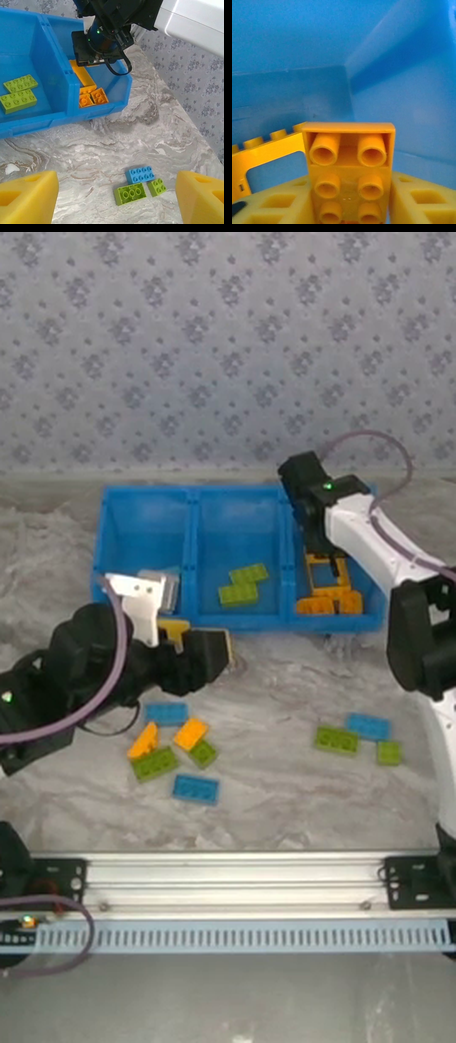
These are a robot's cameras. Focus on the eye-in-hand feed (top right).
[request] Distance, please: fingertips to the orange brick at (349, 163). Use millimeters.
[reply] Looks like 30 millimeters.
